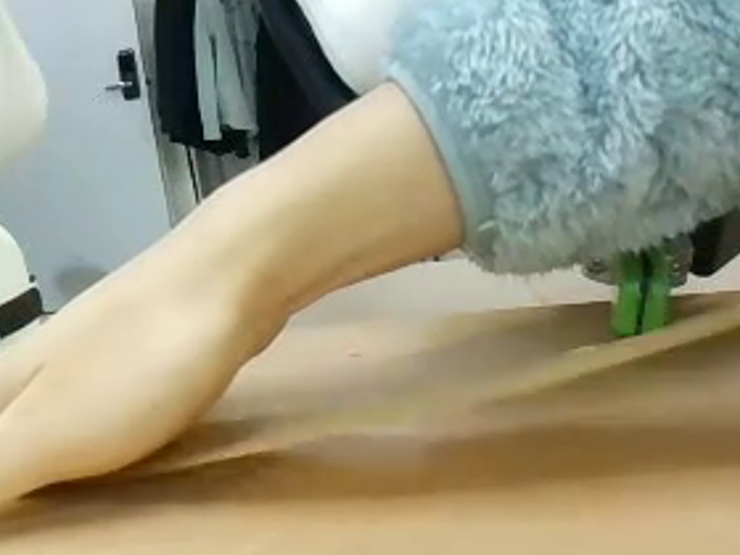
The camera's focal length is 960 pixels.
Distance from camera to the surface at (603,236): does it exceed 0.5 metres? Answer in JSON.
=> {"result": false}
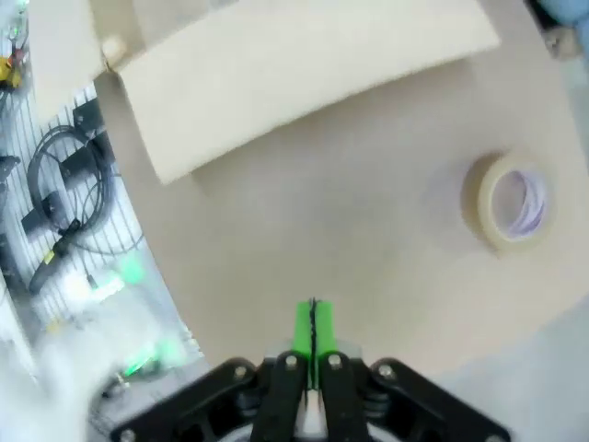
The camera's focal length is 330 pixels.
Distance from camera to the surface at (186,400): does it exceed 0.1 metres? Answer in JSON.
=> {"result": false}
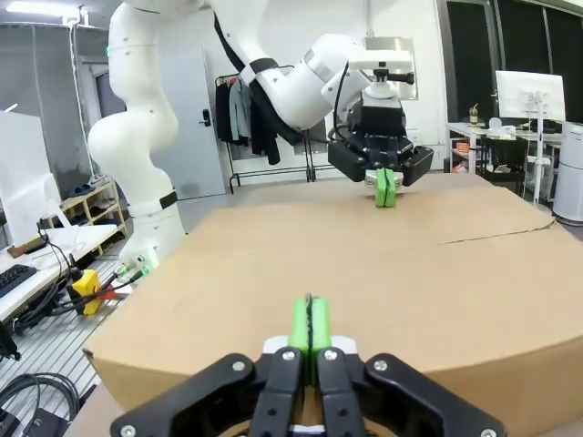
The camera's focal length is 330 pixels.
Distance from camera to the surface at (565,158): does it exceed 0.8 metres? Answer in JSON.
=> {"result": true}
